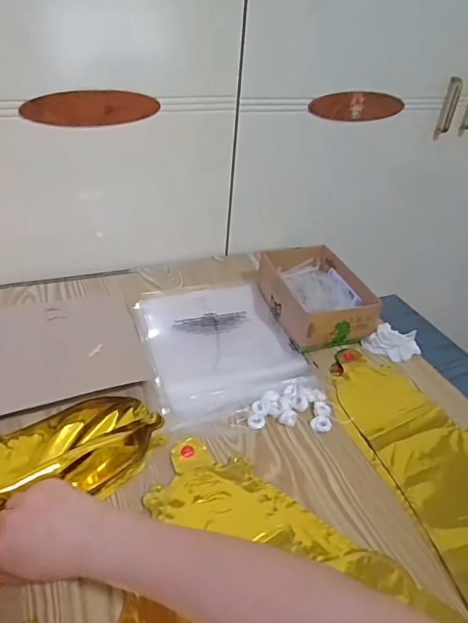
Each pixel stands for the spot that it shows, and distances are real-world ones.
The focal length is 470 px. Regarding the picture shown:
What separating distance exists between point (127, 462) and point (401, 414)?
349 millimetres

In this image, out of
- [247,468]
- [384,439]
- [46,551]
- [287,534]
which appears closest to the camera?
[46,551]

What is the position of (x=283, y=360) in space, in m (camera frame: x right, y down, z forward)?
(0.071, 0.070, 0.683)

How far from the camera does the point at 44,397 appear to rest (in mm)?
579

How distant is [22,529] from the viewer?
1.280ft

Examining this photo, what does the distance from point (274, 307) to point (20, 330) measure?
0.38 metres

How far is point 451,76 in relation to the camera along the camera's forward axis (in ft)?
2.92

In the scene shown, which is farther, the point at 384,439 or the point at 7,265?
the point at 7,265

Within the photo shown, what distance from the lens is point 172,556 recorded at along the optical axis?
1.159 ft

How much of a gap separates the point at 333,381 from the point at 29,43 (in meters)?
0.63

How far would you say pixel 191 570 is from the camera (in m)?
0.34

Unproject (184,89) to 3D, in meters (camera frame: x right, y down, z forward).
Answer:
(-0.076, -0.341, 0.706)

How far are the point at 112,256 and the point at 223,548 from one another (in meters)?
0.58

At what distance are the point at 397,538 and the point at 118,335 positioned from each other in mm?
419

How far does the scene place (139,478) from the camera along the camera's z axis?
51.3 centimetres

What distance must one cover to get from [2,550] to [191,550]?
0.16m

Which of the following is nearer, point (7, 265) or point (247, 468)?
point (247, 468)

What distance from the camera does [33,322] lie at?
0.66m

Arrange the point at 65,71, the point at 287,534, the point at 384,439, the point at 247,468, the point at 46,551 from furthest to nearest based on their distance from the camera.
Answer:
the point at 65,71, the point at 384,439, the point at 247,468, the point at 287,534, the point at 46,551

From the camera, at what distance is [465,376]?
0.79 meters

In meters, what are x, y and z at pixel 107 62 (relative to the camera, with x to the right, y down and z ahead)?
(-0.187, -0.366, 0.675)

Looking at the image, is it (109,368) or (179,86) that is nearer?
(109,368)

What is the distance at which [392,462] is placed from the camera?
0.56 m
